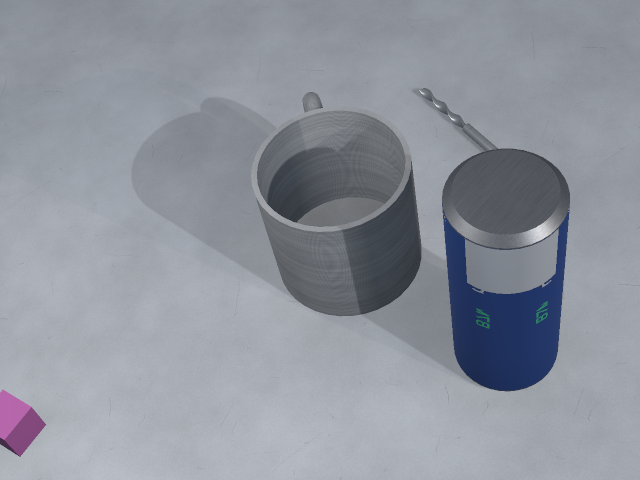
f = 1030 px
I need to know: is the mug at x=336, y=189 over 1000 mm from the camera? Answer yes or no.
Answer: No.
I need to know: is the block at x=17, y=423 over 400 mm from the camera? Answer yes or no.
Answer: Yes.
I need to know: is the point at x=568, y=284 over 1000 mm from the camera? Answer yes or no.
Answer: No.
